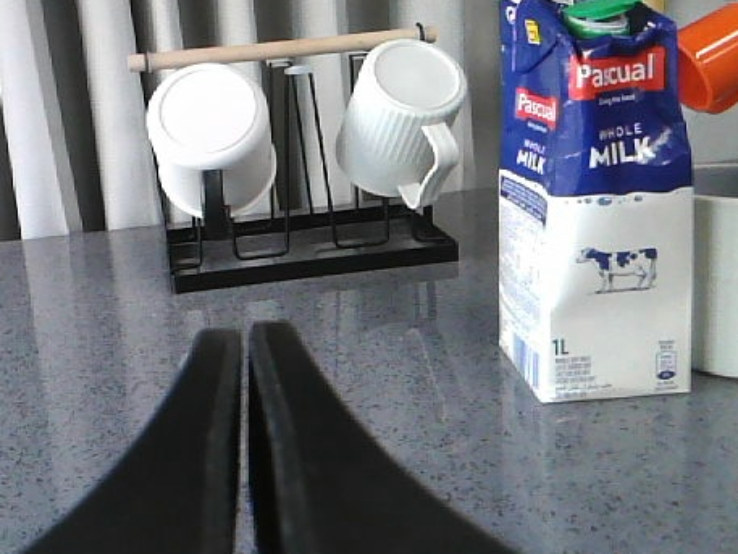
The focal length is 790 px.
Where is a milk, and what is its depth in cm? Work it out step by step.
Pixel: (593, 201)
Edge pixels: (595, 36), (595, 398)
Size in pixels = 398 − 36 = 362 px
Actual size ≈ 17.9 cm
Depth = focal length × actual size / size in pixels = 790 × 17.9 / 362 = 39.1 cm
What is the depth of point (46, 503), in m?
0.356
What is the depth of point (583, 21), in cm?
36.7
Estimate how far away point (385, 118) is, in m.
0.555
